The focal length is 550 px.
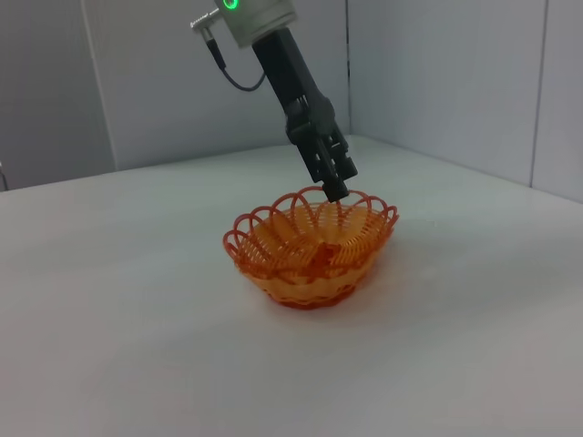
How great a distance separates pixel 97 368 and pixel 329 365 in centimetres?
14.6

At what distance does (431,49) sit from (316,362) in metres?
0.537

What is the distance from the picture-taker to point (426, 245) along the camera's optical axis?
49.6 cm

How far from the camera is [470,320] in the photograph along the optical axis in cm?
37.5

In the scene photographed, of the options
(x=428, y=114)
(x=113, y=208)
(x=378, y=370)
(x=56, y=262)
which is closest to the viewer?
(x=378, y=370)

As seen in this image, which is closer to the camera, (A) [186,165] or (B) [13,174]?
(A) [186,165]

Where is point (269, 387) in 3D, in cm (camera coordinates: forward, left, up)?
(31.9, 1.6, -9.7)

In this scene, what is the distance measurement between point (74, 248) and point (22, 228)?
10.3cm

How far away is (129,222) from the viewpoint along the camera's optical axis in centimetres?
60.5

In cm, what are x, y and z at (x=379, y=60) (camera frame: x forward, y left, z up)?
(85.5, -12.6, 24.6)

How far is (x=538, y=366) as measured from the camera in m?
0.322

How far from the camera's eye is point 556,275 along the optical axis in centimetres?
42.7

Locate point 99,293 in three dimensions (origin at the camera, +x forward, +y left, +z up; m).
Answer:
(0.447, 0.159, -0.060)

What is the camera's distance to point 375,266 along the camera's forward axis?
462mm

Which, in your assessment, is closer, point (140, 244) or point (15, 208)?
point (140, 244)

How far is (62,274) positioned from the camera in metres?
0.486

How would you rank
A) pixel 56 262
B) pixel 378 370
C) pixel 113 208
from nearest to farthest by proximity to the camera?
pixel 378 370
pixel 56 262
pixel 113 208

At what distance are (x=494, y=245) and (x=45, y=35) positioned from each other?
0.783 metres

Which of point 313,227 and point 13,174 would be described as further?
point 13,174

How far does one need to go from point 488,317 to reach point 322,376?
0.128 metres

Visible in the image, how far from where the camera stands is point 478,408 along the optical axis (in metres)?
0.293

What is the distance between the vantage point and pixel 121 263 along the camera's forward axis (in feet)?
1.642

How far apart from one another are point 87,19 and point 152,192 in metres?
0.269
